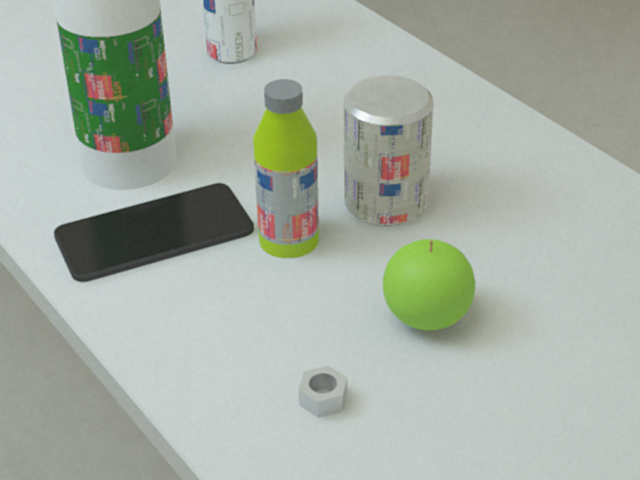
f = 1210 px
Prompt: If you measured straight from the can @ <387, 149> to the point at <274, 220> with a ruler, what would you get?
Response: about 10.9 cm

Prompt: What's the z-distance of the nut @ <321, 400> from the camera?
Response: about 85.8 cm

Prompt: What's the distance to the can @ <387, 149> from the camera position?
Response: about 98.7 cm

